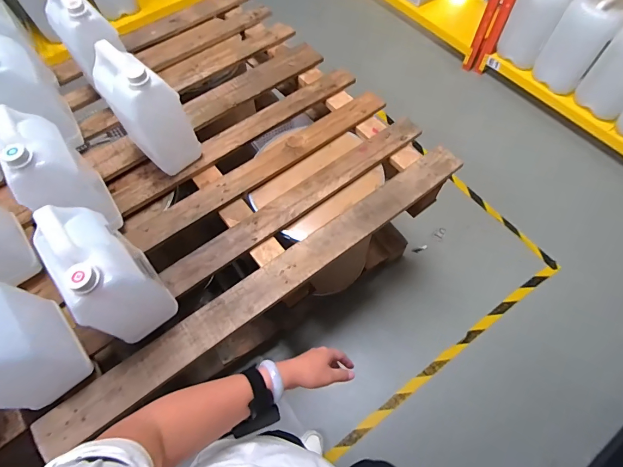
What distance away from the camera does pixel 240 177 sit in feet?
3.228

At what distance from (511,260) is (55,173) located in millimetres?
1646

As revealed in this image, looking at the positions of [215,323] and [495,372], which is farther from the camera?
[495,372]

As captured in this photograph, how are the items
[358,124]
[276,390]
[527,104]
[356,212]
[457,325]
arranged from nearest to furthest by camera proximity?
[276,390] → [356,212] → [358,124] → [457,325] → [527,104]

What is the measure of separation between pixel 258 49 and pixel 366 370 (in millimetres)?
1248

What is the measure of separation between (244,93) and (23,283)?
31.30 inches

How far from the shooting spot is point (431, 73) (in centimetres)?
243.5

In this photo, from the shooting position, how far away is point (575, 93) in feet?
5.916

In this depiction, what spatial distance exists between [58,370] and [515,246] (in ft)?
5.492

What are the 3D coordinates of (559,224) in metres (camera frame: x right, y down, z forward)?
(1.448, -0.053, 2.088)

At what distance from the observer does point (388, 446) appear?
4.150 ft

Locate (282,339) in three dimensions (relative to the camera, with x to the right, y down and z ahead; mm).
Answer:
(-116, 423, 1418)

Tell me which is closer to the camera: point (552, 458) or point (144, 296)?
point (144, 296)

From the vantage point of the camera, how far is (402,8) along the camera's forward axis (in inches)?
92.11

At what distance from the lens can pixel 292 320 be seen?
4.701ft

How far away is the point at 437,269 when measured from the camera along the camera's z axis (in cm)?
159.1

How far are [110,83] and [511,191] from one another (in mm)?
2301

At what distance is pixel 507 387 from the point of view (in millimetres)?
1306

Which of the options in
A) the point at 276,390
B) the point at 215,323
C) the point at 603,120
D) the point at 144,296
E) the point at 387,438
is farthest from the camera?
the point at 603,120

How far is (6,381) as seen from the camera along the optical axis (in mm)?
580

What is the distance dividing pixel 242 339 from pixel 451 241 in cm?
101.9

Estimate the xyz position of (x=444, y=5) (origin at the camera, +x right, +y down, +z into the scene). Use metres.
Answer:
(0.857, -1.466, 2.296)

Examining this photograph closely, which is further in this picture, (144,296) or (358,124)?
(358,124)
